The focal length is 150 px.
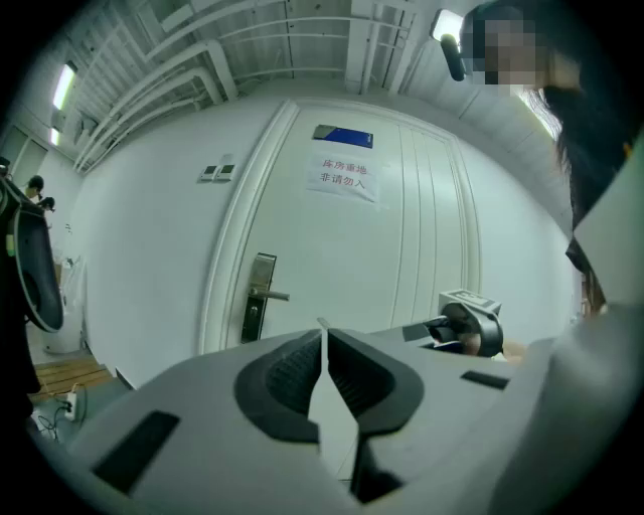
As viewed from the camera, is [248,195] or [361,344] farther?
[248,195]

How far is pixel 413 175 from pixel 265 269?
74.0 cm

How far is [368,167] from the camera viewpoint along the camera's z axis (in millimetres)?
586

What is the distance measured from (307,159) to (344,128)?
292mm

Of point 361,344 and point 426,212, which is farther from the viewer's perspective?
point 426,212

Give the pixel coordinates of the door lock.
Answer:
[259,297]

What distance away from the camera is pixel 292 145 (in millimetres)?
611

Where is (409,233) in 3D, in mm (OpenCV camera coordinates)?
(330, -89, 536)

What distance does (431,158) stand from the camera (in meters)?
0.608

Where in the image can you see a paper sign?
[346, 177]

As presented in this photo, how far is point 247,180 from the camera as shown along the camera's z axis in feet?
1.823

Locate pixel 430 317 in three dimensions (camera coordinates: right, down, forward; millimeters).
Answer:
(401, 228, 479)

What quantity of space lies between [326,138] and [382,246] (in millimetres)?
573

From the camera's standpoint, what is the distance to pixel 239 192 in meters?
0.544

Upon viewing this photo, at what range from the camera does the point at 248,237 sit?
1.752 ft

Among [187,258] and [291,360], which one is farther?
[187,258]

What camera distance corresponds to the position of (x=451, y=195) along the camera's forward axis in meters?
0.570

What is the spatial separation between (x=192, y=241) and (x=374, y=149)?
2.996 feet

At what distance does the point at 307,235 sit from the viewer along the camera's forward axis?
1.749 ft
